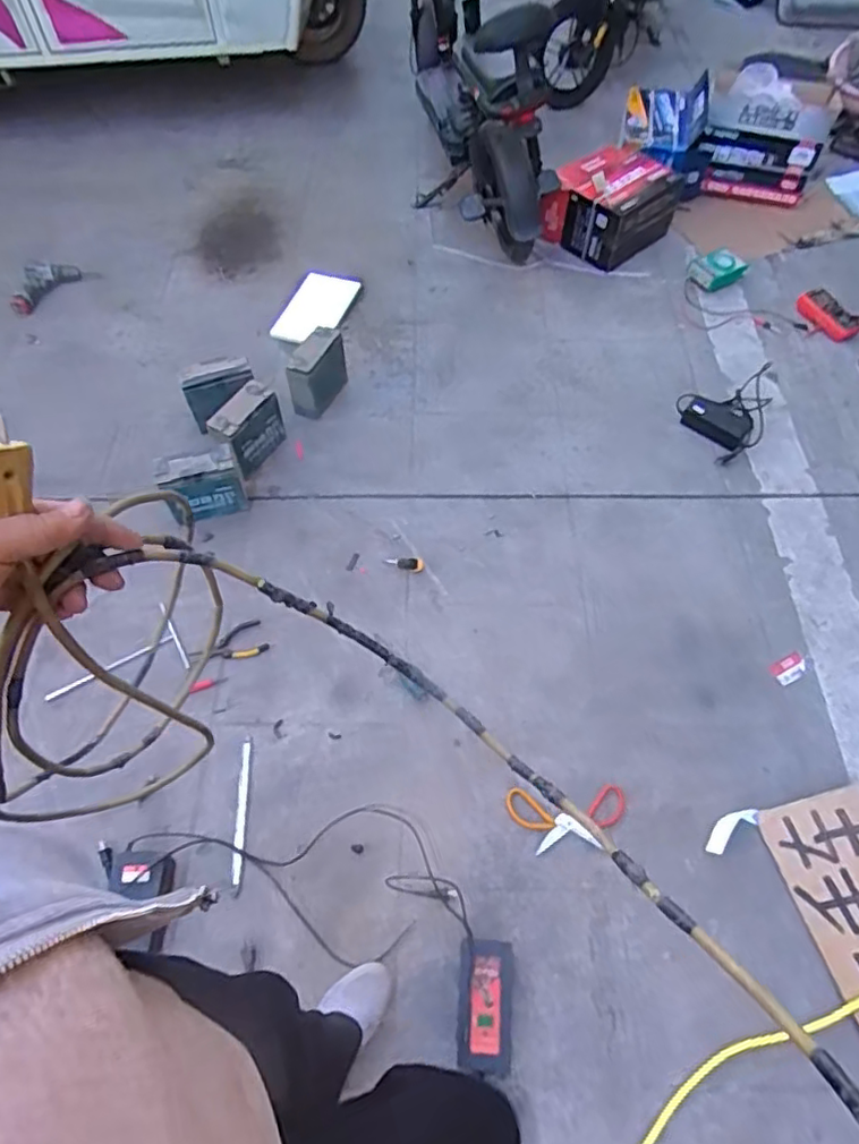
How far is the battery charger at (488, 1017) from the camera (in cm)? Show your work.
Edges: (487, 940), (482, 1075)
Actual size parallel to the image plane ≈ 21.8 cm
Size in pixels = sqrt((487 - 482)^2 + (1075 - 940)^2) = 135 px
Focal length ≈ 680 px
Depth = focal length * actual size / size in pixels = 680 * 21.8 / 135 = 109.8 cm
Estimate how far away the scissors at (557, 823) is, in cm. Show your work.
Edges: (507, 813), (626, 809)
Actual size parallel to the image plane ≈ 22.2 cm
Size in pixels = sqrt((626 - 507)^2 + (813 - 809)^2) = 119 px
Depth = focal length * actual size / size in pixels = 680 * 22.2 / 119 = 126.9 cm
